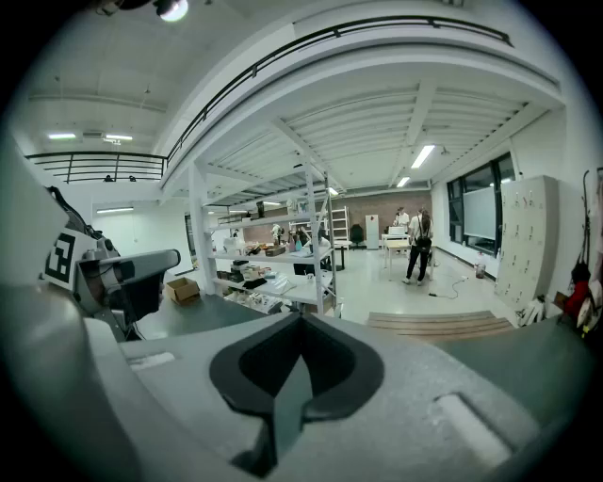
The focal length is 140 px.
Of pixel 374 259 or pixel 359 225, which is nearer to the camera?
pixel 374 259

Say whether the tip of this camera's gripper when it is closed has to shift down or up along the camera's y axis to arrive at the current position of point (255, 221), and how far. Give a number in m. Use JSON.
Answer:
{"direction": "up", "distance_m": 0.275}

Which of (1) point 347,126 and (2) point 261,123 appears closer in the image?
(2) point 261,123

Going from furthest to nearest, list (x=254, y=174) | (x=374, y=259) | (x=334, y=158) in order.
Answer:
(x=374, y=259) → (x=254, y=174) → (x=334, y=158)

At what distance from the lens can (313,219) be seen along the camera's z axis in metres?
1.208

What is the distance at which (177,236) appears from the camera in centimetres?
421.6

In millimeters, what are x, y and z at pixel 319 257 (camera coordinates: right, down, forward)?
(155, 135, 1247)

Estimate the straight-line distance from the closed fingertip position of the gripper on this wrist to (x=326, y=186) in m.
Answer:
1.745

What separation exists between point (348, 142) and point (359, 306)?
299.8 centimetres

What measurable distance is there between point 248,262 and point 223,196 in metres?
1.232

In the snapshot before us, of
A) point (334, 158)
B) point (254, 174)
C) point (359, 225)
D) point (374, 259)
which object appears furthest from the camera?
point (359, 225)

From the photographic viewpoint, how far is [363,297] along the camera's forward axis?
7.622 feet

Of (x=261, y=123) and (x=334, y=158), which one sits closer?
(x=261, y=123)

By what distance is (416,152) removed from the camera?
95.70 inches

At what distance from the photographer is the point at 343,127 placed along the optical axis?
1928 millimetres

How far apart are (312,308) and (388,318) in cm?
101.1

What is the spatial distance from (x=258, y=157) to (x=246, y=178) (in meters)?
0.856

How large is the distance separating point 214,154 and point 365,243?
619.6cm

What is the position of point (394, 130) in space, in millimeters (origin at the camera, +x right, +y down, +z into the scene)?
(1618, -1973, 1869)

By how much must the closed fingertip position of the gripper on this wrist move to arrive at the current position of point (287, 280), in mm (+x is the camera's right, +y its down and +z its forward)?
(-192, 469, 1813)

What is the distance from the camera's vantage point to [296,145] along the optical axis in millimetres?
2090

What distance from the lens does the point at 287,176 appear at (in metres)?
1.352

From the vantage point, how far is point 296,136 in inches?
80.29

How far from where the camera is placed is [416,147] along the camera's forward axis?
2286 mm

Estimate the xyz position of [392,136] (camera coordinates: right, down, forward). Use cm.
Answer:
(170.3, -199.5, 207.1)

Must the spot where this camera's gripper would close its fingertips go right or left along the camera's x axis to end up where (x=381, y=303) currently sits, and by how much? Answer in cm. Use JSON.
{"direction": "right", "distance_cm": 127.9}

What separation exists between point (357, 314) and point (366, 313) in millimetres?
149
